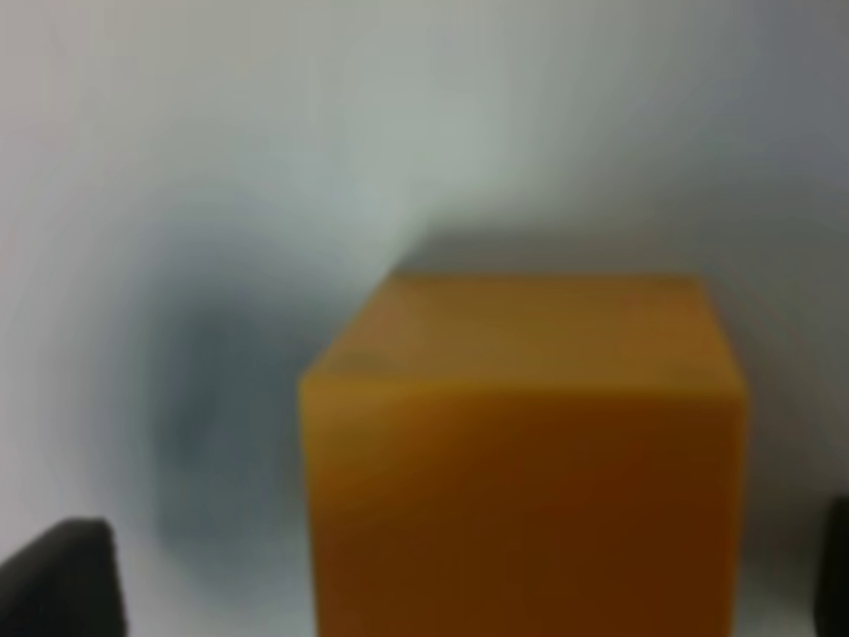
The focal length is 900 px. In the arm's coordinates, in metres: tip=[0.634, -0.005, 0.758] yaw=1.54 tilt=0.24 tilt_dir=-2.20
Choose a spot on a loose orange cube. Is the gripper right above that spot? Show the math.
Loose orange cube: at (524, 470)
Going straight down, the gripper lands at: (459, 559)
Error right in the picture ≈ 0.010 m
Error up in the picture ≈ 0.023 m
Picture right, in the arm's axes = (cos(yaw), sin(yaw)) = (cos(1.54), sin(1.54)) = (0.031, 1.000)
Picture up, in the arm's axes = (-sin(yaw), cos(yaw)) = (-1.000, 0.031)
Move = error right · picture right + error up · picture up = 0.010 · (0.031, 1.000) + 0.023 · (-1.000, 0.031) = (-0.023, 0.011) m
New position = tip + move = (0.634, -0.005) + (-0.023, 0.011) = (0.611, 0.006) m
Length of the move = √((-0.023)² + 0.011²) = 0.025 m
Lined up (within 0.02 m)? 0.025 ≥ 0.02, so no
